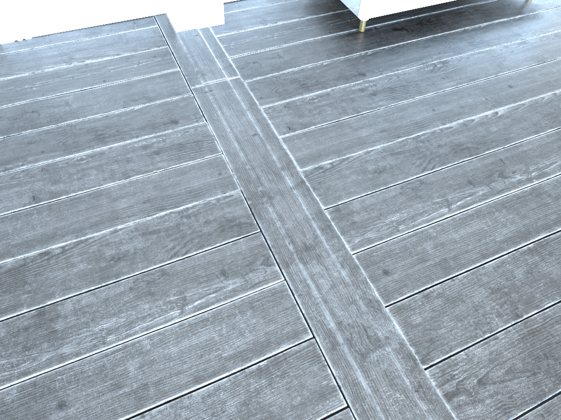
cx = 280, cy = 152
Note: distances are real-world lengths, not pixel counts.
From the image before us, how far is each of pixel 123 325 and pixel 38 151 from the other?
72 centimetres

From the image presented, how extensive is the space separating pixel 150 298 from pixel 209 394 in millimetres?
292

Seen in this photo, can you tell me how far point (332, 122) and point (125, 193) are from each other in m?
0.76

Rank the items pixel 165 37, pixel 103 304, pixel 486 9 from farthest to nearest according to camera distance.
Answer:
1. pixel 486 9
2. pixel 165 37
3. pixel 103 304

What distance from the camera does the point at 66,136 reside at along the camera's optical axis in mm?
1661

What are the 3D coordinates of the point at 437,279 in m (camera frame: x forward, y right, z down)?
(1.33, 0.43, 0.35)

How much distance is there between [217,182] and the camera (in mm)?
1546

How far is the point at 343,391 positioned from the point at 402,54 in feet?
4.72

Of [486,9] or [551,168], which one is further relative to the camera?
[486,9]

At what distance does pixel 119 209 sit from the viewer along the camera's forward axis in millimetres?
1457

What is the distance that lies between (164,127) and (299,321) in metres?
0.85

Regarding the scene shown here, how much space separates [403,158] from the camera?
165 cm

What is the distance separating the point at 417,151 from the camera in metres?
1.68

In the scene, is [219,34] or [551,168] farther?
[219,34]

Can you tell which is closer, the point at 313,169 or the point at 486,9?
the point at 313,169

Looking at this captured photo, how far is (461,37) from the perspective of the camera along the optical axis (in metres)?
2.21

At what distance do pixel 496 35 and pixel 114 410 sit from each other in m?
2.11

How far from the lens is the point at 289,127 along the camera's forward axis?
174cm

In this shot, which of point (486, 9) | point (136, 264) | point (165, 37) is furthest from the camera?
point (486, 9)

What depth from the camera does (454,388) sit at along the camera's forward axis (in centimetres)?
114

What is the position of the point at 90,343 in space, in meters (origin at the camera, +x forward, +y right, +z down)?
(1.17, -0.46, 0.46)

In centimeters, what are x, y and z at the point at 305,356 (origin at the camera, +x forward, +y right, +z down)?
(117, 6, 50)

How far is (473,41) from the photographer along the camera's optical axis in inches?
86.2
